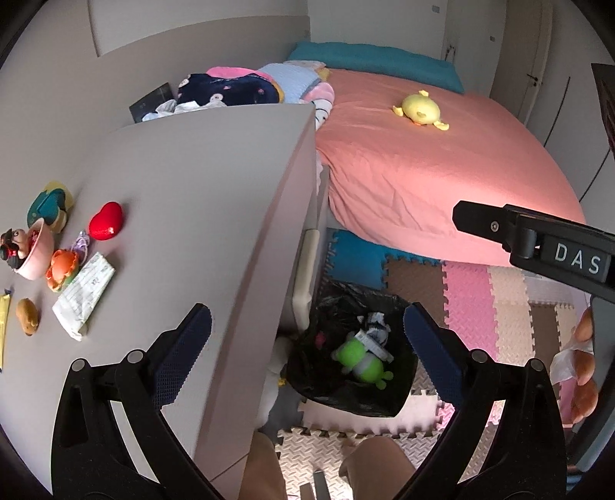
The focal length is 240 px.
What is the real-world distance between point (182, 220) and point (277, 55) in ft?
5.243

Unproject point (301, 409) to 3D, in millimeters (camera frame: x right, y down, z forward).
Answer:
(-15, 537, 655)

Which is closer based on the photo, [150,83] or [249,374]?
[249,374]

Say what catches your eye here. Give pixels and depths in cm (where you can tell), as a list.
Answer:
- orange toy (63, 267)
- teal-and-yellow toy (50, 206)
- yellow plush (421, 112): 79.7 cm
- pink bowl (37, 250)
- pink bed (442, 162): 63.8 cm
- grey tabletop (200, 185): 23.2 cm

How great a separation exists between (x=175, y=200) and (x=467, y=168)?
2.680 ft

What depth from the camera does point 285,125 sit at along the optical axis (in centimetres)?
28.9

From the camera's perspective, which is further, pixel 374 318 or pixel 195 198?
pixel 374 318

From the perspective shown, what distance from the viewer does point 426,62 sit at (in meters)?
1.173

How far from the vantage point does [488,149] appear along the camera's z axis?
706mm

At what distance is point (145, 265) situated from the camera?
0.178 m

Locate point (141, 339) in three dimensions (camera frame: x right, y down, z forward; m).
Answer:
(-0.126, 0.070, 0.138)

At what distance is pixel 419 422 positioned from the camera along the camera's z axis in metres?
0.579

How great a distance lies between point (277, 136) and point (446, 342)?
0.918ft

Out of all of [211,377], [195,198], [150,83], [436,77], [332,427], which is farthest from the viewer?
[436,77]

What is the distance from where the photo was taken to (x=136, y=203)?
229 millimetres

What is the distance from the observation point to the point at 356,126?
2.557ft

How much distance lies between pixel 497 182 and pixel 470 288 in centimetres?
47.7

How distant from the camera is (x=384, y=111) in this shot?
87.8 centimetres
